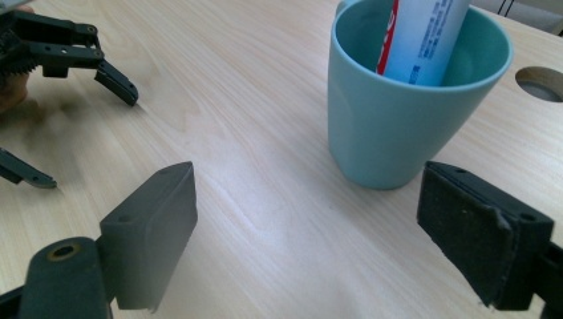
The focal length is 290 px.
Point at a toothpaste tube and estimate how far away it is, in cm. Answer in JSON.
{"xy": [425, 20], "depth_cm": 13.9}
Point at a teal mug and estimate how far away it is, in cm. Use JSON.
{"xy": [396, 120], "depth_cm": 14.2}
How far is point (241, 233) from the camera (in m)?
0.194
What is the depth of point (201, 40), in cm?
33.2
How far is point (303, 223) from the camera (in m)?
0.196
